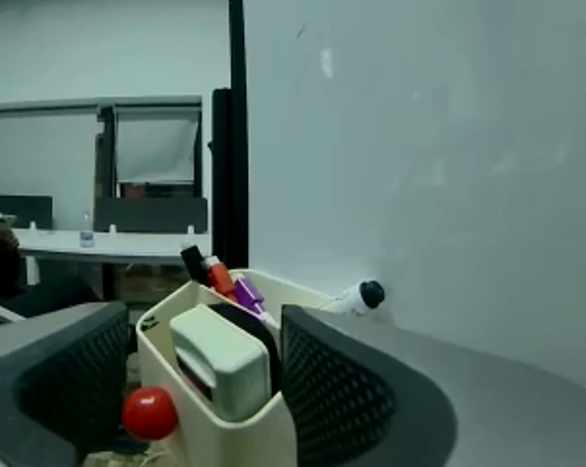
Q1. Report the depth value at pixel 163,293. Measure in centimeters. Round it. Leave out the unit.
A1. 231

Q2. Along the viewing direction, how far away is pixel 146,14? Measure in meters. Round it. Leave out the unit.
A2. 1.64

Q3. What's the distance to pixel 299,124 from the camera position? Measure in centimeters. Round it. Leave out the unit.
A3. 20

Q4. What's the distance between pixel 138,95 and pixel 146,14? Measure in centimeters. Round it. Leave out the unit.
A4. 70

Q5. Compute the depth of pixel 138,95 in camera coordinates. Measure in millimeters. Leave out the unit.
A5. 1760

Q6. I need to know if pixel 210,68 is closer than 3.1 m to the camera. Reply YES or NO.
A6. YES.

